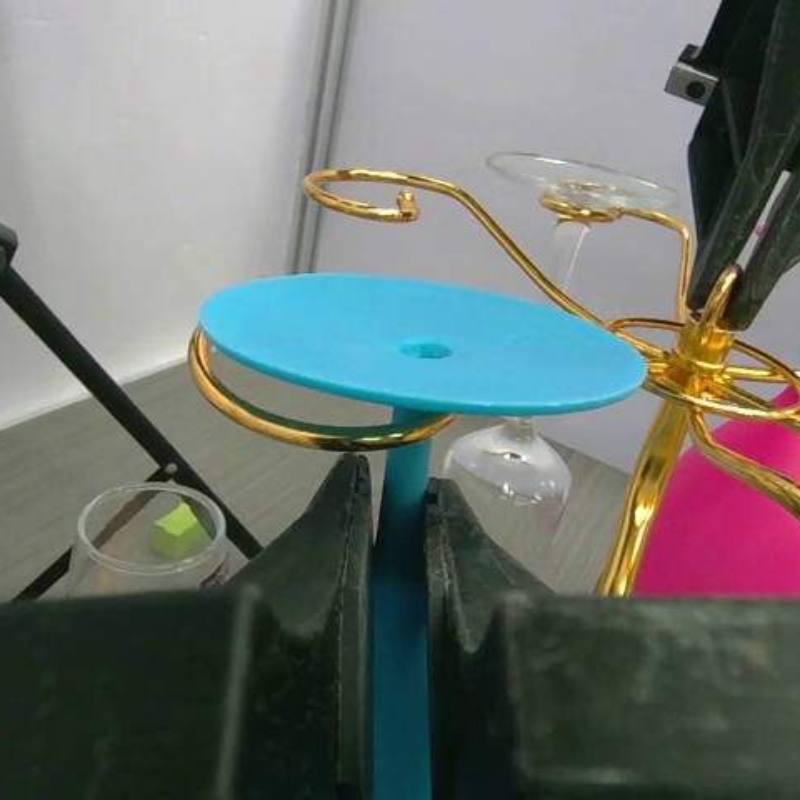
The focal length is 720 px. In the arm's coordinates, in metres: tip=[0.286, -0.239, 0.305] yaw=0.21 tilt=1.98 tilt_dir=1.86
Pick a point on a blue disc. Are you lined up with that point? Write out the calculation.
Blue disc: at (425, 345)
Spot straight below the gripper: (407, 490)
Gap right in the picture ≈ -0.003 m
Gap up in the picture ≈ -0.012 m (measured in the arm's xy plane; from this camera angle, the point appears above the landing spot)
Picture right, in the arm's axes = (cos(yaw), sin(yaw)) = (cos(0.21), sin(0.21)) = (0.978, 0.208)
Picture up, in the arm's axes = (-sin(yaw), cos(yaw)) = (-0.208, 0.978)
Move = gap right × picture right + gap up × picture up = -0.003 × (0.978, 0.208) + (-0.012) × (-0.208, 0.978) = (0.000, -0.012) m
Goal = tip + move = (0.286, -0.239) + (0.000, -0.012) = (0.286, -0.251) m
Length of the move = √(0.000² + (-0.012)²) = 0.012 m
Lined up (within 0.02 m)? 0.012 < 0.02, so yes
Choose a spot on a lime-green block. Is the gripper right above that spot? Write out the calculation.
Lime-green block: at (180, 534)
Spot straight below the gripper: (407, 490)
Gap right in the picture ≈ -0.067 m
Gap up in the picture ≈ 0.078 m (measured in the arm's xy plane; from this camera angle, the point appears below the landing spot)
Picture right, in the arm's axes = (cos(yaw), sin(yaw)) = (cos(0.21), sin(0.21)) = (0.978, 0.208)
Picture up, in the arm's axes = (-sin(yaw), cos(yaw)) = (-0.208, 0.978)
Move = gap right × picture right + gap up × picture up = -0.067 × (0.978, 0.208) + 0.078 × (-0.208, 0.978) = (-0.082, 0.062) m
Goal = tip + move = (0.286, -0.239) + (-0.082, 0.062) = (0.204, -0.177) m
Length of the move = √((-0.082)² + 0.062²) = 0.103 m
Lined up (within 0.02 m)? 0.103 ≥ 0.02, so no
